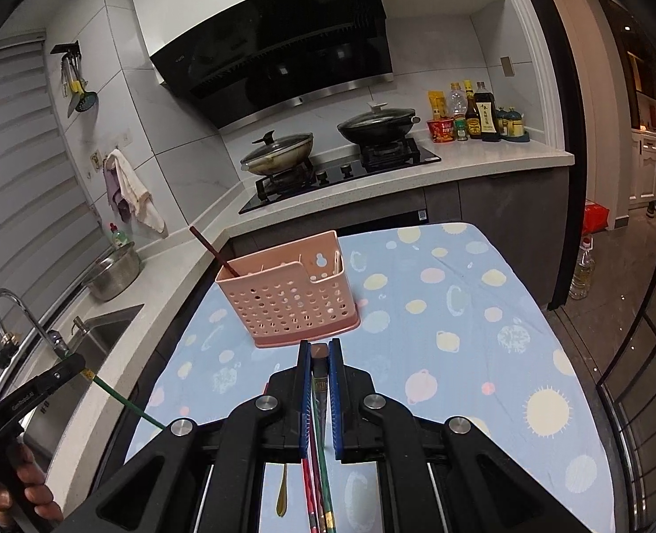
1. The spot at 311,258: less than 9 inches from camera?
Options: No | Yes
No
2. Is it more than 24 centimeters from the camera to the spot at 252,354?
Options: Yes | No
Yes
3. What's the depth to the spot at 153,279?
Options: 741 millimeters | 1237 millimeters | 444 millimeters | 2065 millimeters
741 millimeters
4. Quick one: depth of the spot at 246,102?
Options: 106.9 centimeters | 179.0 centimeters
106.9 centimeters
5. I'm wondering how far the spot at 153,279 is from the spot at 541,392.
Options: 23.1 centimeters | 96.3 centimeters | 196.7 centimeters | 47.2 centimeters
96.3 centimeters
